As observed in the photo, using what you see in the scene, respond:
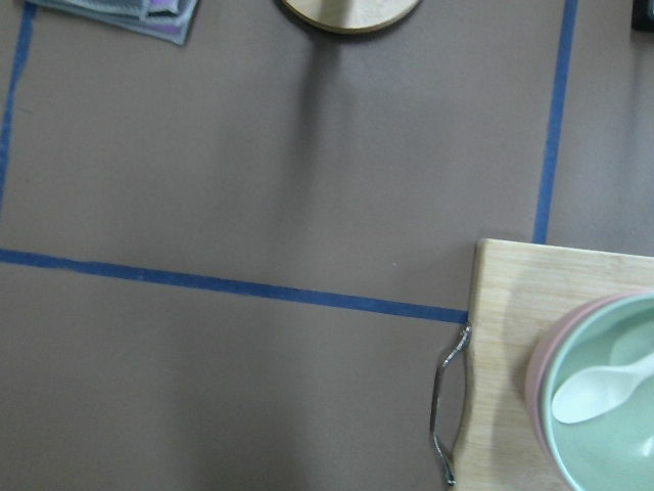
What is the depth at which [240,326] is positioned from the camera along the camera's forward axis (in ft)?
1.141

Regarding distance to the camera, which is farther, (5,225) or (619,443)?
(5,225)

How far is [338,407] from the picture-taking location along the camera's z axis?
348 mm

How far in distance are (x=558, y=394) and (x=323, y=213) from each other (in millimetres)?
200

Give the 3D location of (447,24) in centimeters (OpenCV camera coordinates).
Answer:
(8.9, -16.6, 35.6)

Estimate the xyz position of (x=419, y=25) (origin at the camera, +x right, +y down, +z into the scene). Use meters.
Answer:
(0.069, -0.165, 0.355)

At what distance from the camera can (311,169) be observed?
1.152 feet

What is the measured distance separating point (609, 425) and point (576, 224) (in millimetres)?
141

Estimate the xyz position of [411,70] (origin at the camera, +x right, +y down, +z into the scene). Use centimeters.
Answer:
(6.2, -13.0, 35.4)

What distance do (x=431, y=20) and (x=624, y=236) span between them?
8.57 inches

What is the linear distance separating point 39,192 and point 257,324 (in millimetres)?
187

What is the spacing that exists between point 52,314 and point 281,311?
167 millimetres

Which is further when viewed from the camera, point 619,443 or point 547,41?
point 547,41

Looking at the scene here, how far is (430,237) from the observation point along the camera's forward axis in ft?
1.155

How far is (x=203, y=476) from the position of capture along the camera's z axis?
13.58 inches

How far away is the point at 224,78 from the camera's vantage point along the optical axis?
1.152ft

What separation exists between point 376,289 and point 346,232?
0.157 feet

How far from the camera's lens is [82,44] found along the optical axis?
34.9 cm

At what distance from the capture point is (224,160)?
1.148ft

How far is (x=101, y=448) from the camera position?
0.344 m
